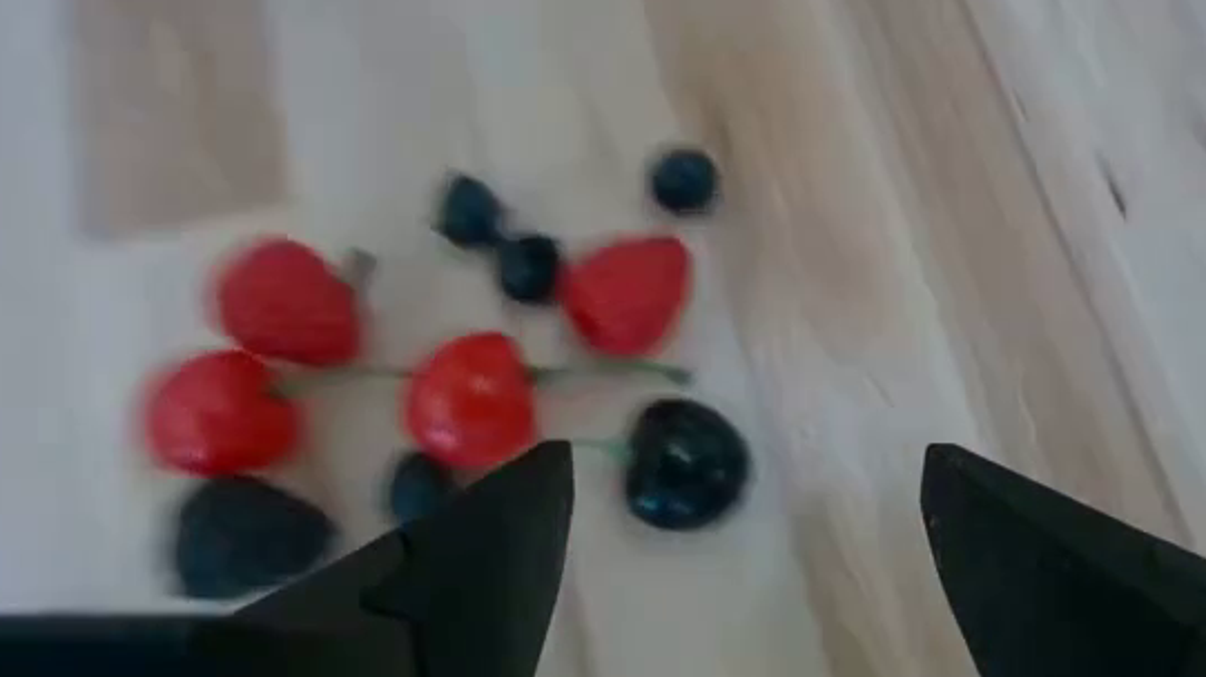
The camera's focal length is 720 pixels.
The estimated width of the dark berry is 2 cm.
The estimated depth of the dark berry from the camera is 13 cm.
